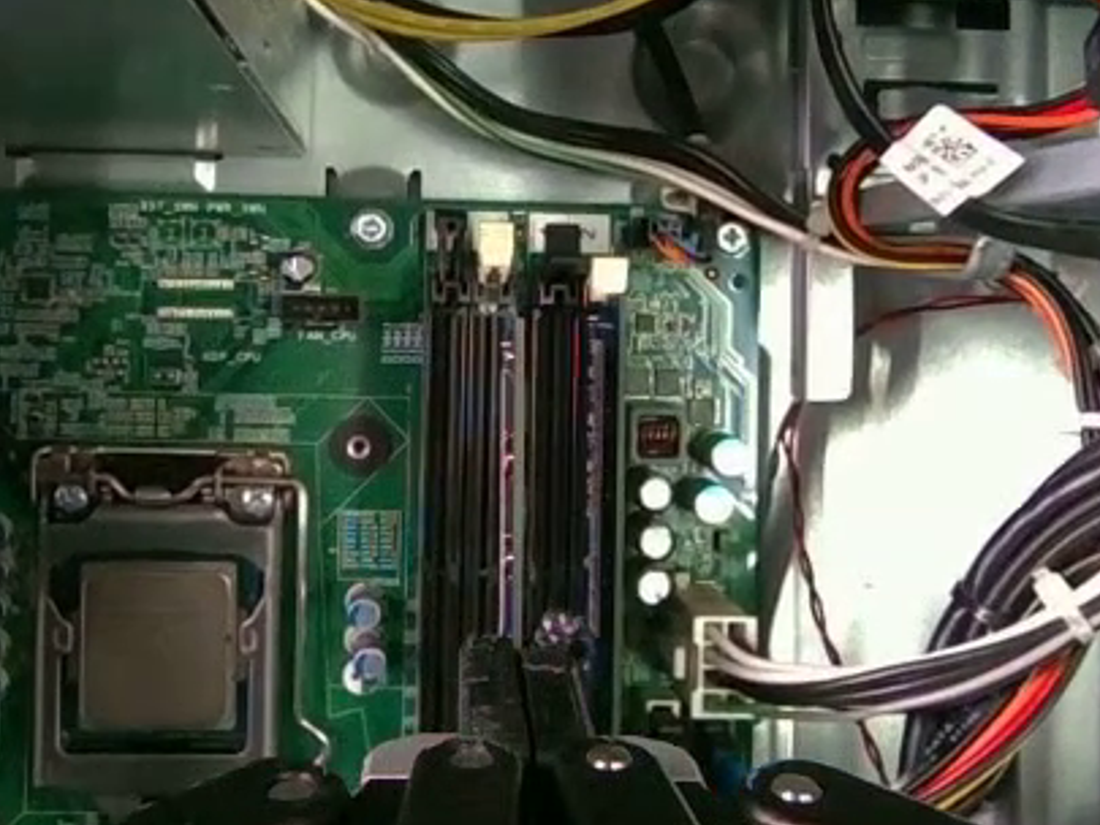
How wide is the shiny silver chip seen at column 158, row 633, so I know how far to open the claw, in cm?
The shiny silver chip seen at column 158, row 633 is approximately 3.0 centimetres in width.

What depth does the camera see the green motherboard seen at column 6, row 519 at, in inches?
The range from the camera to the green motherboard seen at column 6, row 519 is 8.2 inches.

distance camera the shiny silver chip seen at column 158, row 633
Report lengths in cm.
The shiny silver chip seen at column 158, row 633 sits 20.5 centimetres from the camera.

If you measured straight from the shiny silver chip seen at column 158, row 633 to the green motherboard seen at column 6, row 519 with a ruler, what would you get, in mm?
The distance from the shiny silver chip seen at column 158, row 633 to the green motherboard seen at column 6, row 519 is 37 millimetres.

